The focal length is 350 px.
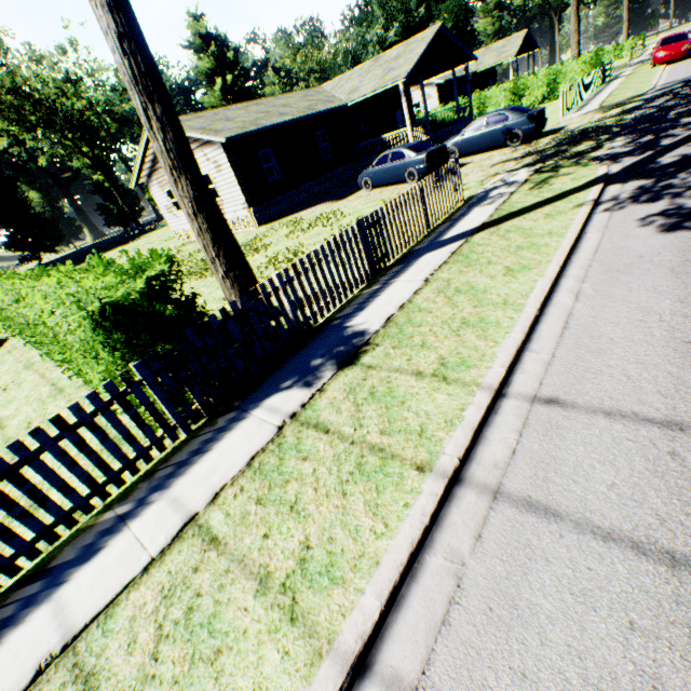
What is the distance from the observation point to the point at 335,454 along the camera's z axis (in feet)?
12.0

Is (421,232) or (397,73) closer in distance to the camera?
(421,232)

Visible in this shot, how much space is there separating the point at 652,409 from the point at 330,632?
10.6ft

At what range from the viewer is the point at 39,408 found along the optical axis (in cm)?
750

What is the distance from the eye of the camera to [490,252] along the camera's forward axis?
6.75 metres

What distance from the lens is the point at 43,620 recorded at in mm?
3094

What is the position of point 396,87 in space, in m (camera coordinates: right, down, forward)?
(3.62, -18.19, 24.41)

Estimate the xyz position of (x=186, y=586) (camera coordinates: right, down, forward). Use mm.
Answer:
(-1351, 2048, 2932)

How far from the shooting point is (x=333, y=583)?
2592 millimetres

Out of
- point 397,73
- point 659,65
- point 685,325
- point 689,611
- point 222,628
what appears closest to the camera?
point 689,611

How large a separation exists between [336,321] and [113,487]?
4091 mm

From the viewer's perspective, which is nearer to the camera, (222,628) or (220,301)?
(222,628)

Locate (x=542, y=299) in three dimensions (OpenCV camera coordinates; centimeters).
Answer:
(277, -65, 486)

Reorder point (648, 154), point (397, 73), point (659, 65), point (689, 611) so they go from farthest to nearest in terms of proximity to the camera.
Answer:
point (659, 65) > point (397, 73) > point (648, 154) > point (689, 611)

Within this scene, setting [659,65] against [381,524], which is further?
[659,65]

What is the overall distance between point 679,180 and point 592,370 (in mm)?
6536

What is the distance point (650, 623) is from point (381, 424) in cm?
238

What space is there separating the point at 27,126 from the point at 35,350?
46.1m

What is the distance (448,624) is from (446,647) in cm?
12

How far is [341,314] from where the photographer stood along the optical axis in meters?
6.50

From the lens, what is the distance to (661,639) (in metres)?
1.92

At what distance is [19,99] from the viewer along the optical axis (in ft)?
130

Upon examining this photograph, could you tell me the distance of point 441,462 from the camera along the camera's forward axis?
317 cm
